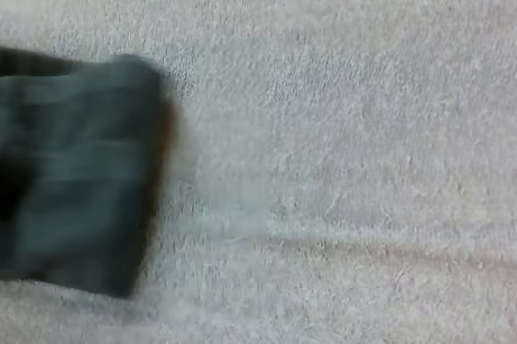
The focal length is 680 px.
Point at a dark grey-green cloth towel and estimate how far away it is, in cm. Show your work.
Location: (79, 130)
Opposite edges: (36, 278), (63, 75)
Apparent size = √((63 - 36)² + (278 - 75)²) = 205 px
Actual size ≈ 13.5 cm
Distance = focal length · actual size / apparent size = 680 · 13.5 / 205 = 44.8 cm
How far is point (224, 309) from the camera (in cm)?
38.8
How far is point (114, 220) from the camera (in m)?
0.42
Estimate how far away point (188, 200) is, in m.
0.41
